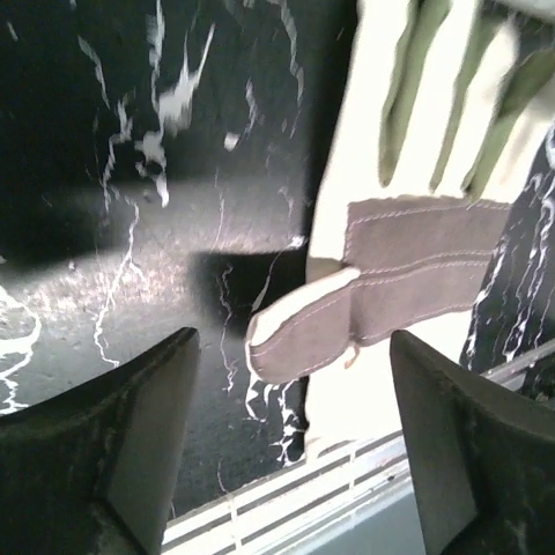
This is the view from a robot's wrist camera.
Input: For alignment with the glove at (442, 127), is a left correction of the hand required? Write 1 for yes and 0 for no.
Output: 0
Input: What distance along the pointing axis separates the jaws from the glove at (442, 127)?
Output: ~11.2cm
